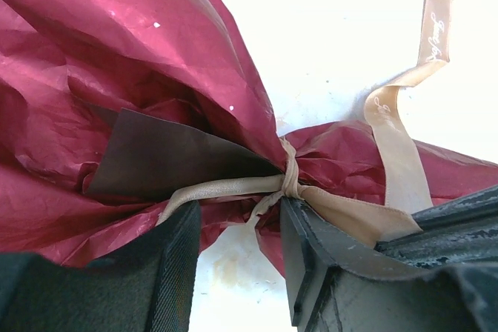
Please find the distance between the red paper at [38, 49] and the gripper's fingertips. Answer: approx 0.112 m
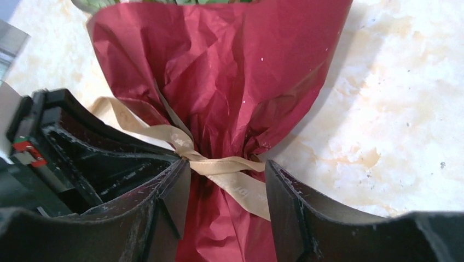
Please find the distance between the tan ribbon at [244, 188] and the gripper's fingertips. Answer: approx 0.050 m
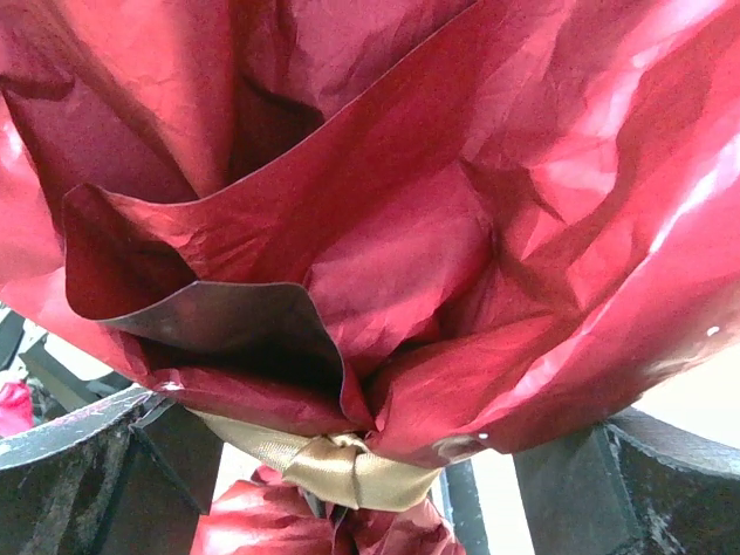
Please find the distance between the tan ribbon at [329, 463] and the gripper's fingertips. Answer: approx 0.043 m
